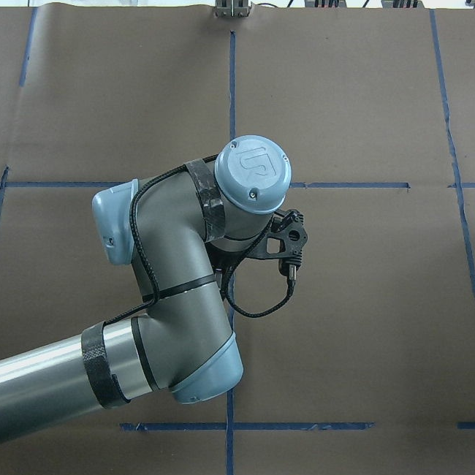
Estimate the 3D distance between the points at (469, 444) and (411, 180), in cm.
43.7
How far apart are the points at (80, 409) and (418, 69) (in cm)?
86.5
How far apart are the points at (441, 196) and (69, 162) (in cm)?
66.0
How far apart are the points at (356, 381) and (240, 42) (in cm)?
67.9
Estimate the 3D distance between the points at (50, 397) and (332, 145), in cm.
66.1
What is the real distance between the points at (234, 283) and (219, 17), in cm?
55.2
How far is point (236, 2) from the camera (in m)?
0.998
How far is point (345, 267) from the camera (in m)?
0.848
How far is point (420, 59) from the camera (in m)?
0.996
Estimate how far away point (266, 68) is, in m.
0.986
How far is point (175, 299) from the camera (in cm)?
47.7
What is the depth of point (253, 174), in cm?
48.7
